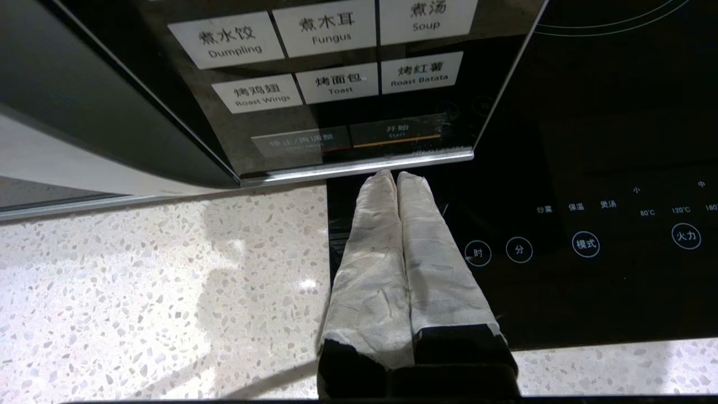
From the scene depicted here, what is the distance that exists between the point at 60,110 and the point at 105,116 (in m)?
0.012

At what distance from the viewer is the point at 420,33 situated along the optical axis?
0.290 feet

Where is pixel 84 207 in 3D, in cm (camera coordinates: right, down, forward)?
(-12.4, 0.0, 16.4)

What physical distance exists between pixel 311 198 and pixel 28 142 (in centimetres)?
13.0

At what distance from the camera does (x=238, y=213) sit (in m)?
0.195

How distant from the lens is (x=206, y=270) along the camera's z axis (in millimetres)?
186

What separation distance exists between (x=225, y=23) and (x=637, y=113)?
20.9cm

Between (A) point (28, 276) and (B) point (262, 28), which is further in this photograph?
(A) point (28, 276)

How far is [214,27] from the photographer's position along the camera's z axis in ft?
0.262

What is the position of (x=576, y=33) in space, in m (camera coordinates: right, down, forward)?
(0.124, -0.099, 0.208)

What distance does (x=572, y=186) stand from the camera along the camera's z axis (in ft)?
0.592

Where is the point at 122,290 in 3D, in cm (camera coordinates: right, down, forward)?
(-12.3, 4.3, 18.6)

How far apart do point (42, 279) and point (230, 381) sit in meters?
0.118

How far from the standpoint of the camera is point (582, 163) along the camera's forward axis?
0.184m

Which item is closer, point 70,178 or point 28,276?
point 70,178

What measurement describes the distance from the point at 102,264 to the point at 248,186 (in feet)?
0.330

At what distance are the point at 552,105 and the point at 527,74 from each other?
0.022 meters

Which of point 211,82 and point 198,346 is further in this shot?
point 198,346

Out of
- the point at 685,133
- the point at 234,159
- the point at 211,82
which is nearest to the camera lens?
the point at 211,82

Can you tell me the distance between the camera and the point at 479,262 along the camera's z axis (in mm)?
171

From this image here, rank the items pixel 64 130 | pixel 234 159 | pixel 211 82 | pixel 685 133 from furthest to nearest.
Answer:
pixel 685 133 > pixel 234 159 > pixel 211 82 > pixel 64 130

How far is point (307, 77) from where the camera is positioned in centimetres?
9.9

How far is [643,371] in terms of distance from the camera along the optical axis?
0.157 meters
